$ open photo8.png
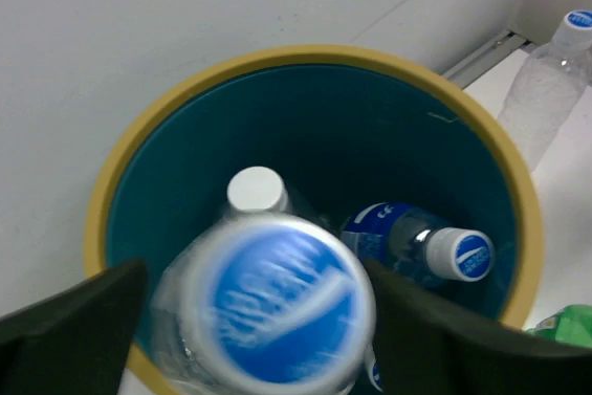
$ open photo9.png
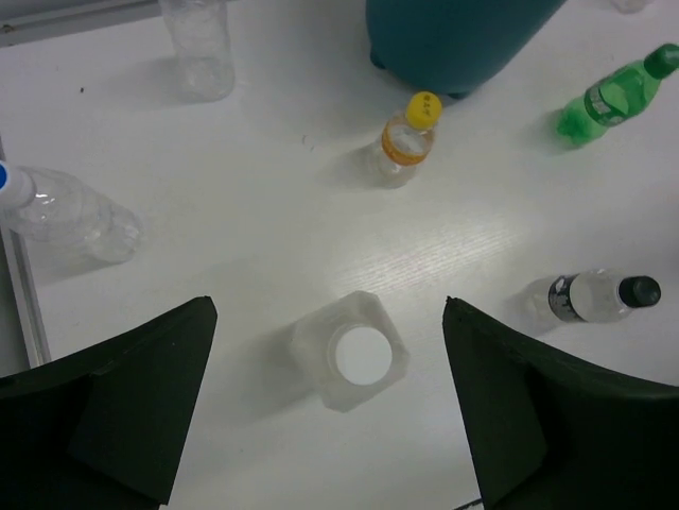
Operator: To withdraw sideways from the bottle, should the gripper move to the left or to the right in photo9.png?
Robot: Right
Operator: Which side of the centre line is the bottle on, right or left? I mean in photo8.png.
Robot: Right
